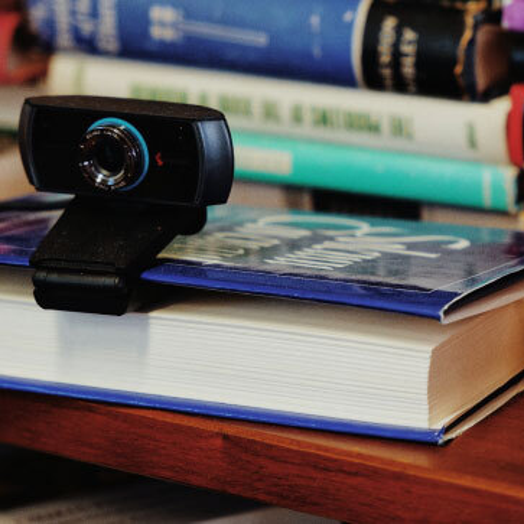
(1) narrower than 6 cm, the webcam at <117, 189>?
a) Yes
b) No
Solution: b) No
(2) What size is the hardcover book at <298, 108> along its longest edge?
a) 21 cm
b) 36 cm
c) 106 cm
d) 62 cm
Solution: a) 21 cm
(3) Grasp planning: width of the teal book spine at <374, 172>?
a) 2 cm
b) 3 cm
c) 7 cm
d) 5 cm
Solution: a) 2 cm
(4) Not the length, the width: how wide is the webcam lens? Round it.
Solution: 3 cm
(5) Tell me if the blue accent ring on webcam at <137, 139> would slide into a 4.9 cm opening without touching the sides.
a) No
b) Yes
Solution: b) Yes
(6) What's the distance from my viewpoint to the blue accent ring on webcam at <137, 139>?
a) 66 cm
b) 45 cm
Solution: a) 66 cm
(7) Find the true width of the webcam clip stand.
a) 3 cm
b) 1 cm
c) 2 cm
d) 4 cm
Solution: d) 4 cm
